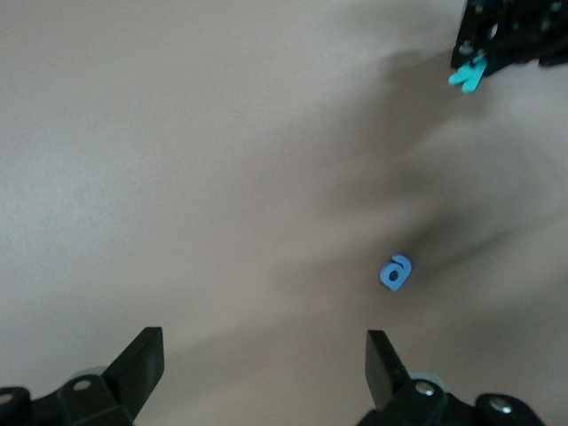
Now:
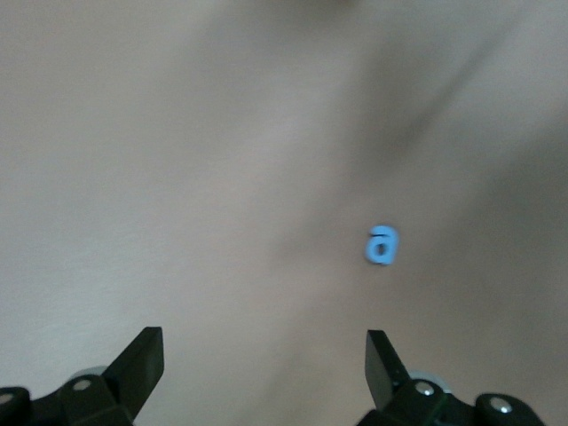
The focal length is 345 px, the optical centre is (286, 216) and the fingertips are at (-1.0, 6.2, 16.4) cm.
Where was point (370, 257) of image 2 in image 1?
[382, 278]
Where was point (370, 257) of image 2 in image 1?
[382, 278]
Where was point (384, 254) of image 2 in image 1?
[396, 280]
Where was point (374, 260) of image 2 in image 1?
[385, 283]
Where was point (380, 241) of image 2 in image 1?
[394, 269]
